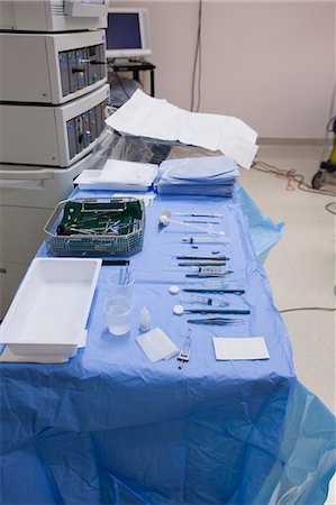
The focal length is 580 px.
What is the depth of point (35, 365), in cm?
112.4
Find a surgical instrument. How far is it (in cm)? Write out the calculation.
Location: (209, 311)
Opposite edges: (173, 310), (250, 312)
Size in the image = sqrt((250 - 173)^2 + (312 - 310)^2) = 77 px
Real size: about 16.3 cm
Distance from the camera = focal length * real size / size in the image = 580 * 16.3 / 77 = 122.8 cm
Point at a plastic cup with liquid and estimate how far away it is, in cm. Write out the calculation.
Location: (118, 314)
Opposite edges: (118, 296), (119, 334)
Size in the image = sqrt((119 - 118)^2 + (334 - 296)^2) = 38 px
Real size: about 7.9 cm
Distance from the camera = focal length * real size / size in the image = 580 * 7.9 / 38 = 120.6 cm
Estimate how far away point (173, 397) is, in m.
1.121
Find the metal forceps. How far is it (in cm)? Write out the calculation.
Location: (215, 321)
Opposite edges: (187, 321), (243, 321)
Size in the image = 243 - 187 = 56 px
Real size: about 11.8 cm
Distance from the camera = focal length * real size / size in the image = 580 * 11.8 / 56 = 122.2 cm
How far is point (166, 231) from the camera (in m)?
1.546
